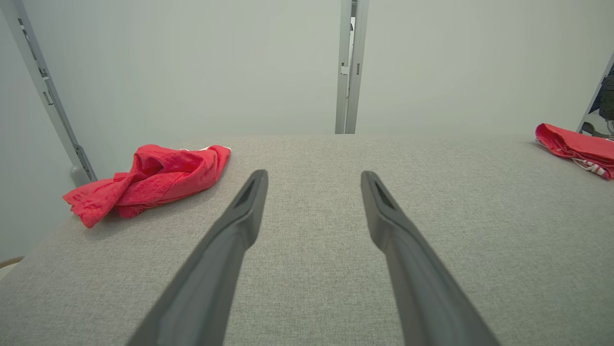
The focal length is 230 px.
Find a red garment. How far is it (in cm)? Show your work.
Location: (171, 173)
Opposite edges: (137, 150), (158, 205)
Span in pixels = √((158 - 137)² + (205 - 150)²) = 59 px
True span ≈ 7.4 cm
Depth = focal length · true span / span in pixels = 230 · 7.4 / 59 = 28.8 cm
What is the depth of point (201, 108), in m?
0.834
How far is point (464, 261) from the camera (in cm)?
24.5
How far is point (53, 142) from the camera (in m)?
0.631
